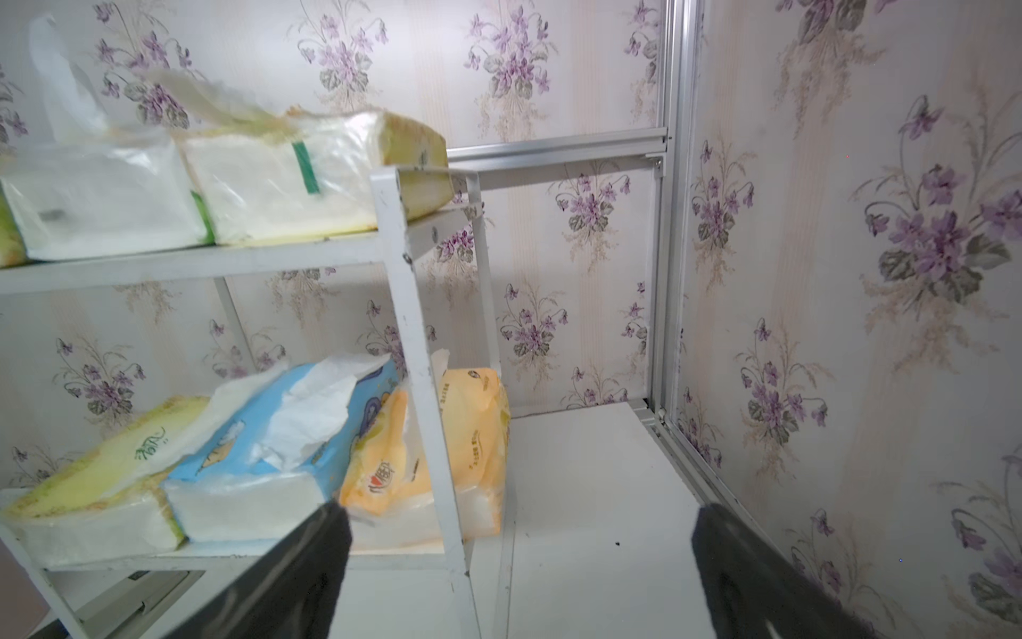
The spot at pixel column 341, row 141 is 14.6 in above the table.
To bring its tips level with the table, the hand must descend 10.6 in.
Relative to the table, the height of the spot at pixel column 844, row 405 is 5.9 in.
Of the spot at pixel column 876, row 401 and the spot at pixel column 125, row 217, the spot at pixel column 125, row 217 is higher.
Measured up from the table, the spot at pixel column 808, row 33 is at 17.5 in.
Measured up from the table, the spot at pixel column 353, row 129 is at 14.7 in.
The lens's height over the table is 13.8 in.
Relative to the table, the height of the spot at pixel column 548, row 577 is 0.0 in.
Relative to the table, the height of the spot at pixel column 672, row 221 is 10.8 in.
